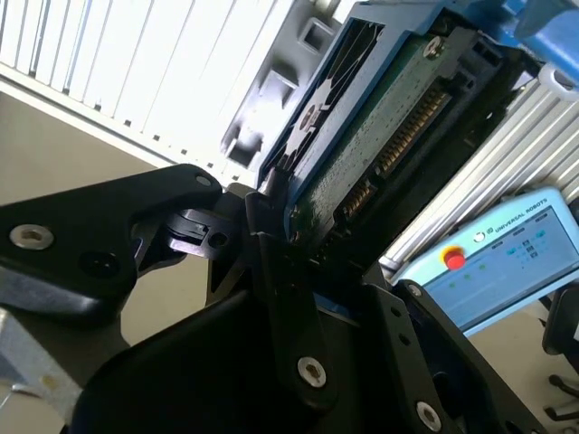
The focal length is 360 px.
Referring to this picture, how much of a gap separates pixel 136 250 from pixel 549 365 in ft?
8.69

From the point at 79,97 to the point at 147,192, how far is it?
1.514 feet

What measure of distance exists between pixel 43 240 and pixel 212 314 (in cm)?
3.6

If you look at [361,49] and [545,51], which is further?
[361,49]

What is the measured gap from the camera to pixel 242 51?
1.415ft

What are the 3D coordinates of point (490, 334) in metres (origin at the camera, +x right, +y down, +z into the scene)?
(1.088, 0.642, 1.903)

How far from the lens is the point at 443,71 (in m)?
0.09

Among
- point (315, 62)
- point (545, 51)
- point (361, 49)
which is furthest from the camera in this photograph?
point (315, 62)

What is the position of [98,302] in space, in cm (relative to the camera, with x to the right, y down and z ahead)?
(-3.4, 1.5, 6.3)

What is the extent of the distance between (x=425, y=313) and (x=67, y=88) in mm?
513

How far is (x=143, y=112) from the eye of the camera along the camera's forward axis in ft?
1.55

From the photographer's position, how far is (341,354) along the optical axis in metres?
0.09

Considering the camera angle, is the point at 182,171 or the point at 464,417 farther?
the point at 182,171

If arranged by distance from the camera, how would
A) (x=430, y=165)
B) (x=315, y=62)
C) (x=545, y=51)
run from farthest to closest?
1. (x=315, y=62)
2. (x=430, y=165)
3. (x=545, y=51)

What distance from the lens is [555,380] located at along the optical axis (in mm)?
2113

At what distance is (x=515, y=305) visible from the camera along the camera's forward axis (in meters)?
0.62

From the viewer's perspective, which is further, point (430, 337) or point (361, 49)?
point (361, 49)

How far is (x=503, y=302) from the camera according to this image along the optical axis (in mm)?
613

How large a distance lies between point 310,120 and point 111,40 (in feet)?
1.27

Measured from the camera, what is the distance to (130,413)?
0.05 metres

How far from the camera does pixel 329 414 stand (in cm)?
6.8

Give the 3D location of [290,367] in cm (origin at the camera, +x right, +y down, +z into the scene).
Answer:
(0.1, 2.8, 6.6)

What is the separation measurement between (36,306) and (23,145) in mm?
1626
